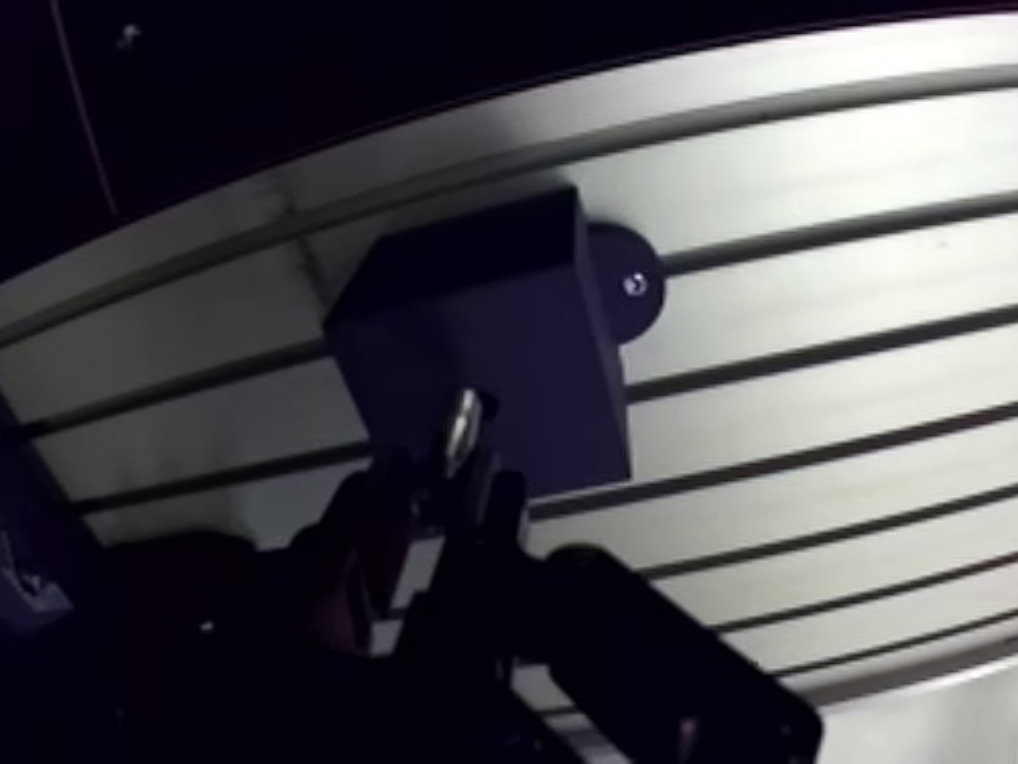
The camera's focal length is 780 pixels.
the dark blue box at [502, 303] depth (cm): 20.9
